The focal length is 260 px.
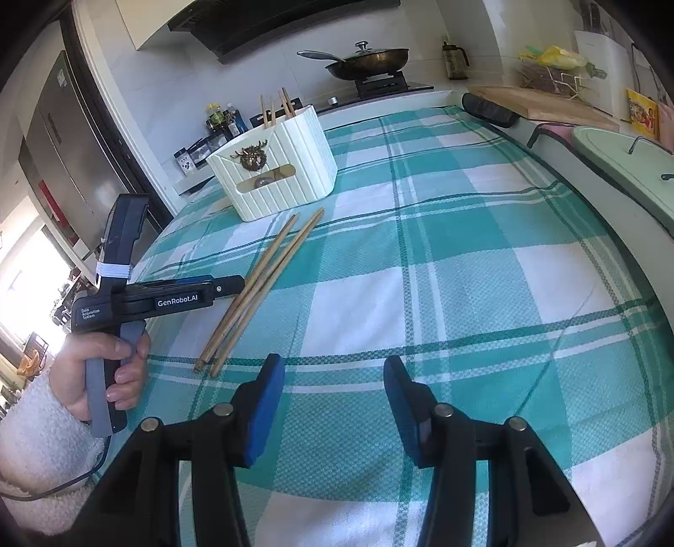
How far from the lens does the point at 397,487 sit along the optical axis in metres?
0.102

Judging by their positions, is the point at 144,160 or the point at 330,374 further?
the point at 144,160

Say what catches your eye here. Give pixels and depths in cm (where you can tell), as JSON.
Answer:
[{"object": "dark roll", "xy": [488, 112], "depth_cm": 32.0}, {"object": "cutting board", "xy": [535, 105]}, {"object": "holder", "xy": [274, 177], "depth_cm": 32.2}, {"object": "wok", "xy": [366, 58]}, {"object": "chopsticks", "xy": [261, 286], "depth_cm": 25.3}, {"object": "pale green lid", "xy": [623, 164]}]

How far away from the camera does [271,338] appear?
20.5cm

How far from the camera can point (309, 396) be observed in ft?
0.525

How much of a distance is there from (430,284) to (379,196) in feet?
0.525

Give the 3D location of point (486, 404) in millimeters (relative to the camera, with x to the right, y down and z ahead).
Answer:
(86, 64, 116)

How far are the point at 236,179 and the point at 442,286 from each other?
0.999 ft

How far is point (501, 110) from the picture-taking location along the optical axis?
27.8cm

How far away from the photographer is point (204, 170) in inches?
30.49

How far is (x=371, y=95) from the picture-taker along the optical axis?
0.686 metres

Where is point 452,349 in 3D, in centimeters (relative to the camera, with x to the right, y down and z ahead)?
(7.5, 3.7, 14.8)

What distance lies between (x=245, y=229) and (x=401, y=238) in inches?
9.61

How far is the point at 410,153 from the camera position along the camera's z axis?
367mm

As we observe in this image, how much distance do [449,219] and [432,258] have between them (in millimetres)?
57

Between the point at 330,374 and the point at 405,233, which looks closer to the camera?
the point at 330,374

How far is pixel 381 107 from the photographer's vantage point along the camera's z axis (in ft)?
1.876

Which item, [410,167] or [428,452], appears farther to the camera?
[410,167]
